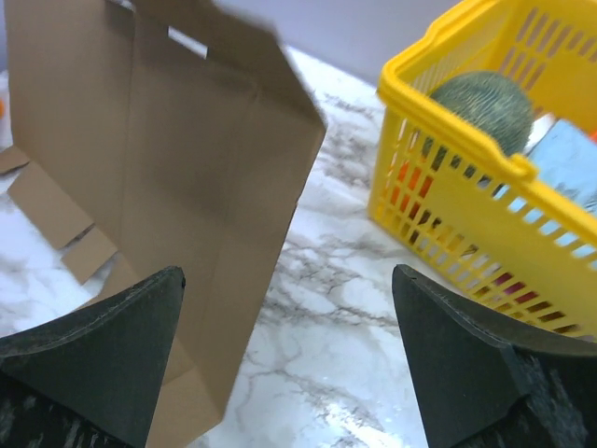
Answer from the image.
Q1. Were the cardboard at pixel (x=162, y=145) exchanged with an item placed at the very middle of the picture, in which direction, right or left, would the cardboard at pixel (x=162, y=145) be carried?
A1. right

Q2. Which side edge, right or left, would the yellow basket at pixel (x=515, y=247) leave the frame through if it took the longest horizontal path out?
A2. left

